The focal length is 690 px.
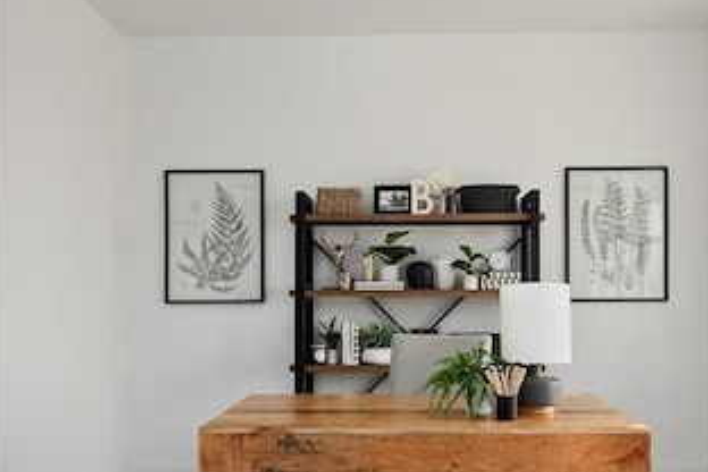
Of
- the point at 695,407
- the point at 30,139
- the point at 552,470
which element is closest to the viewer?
the point at 552,470

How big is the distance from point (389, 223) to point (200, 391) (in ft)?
5.00

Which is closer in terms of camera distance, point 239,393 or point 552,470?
point 552,470

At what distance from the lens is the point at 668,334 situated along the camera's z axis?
3.94 m

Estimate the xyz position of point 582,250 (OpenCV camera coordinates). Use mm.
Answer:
(1353, 94, 4015)

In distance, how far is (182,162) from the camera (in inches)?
168

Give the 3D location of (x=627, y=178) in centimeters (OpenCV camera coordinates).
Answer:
(161, -33, 401)

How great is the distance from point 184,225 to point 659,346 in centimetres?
291

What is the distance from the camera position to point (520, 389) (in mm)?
2267

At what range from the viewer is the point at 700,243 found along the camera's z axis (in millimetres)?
3949

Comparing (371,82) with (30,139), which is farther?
(371,82)

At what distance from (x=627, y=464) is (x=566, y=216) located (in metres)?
2.31

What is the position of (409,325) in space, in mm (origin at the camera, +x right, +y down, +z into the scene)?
(336, 540, 4057)

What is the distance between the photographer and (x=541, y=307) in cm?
217

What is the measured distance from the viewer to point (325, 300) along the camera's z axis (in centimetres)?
412

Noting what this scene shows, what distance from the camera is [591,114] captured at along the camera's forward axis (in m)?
4.07

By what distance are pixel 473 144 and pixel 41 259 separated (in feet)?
7.93

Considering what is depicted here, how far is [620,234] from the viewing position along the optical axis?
3.99 metres

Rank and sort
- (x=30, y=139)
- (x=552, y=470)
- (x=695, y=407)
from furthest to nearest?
(x=695, y=407) → (x=30, y=139) → (x=552, y=470)

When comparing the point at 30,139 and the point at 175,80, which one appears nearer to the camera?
the point at 30,139

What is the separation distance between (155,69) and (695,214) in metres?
3.33

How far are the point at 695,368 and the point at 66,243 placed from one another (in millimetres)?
3545

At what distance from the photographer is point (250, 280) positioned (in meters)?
4.17
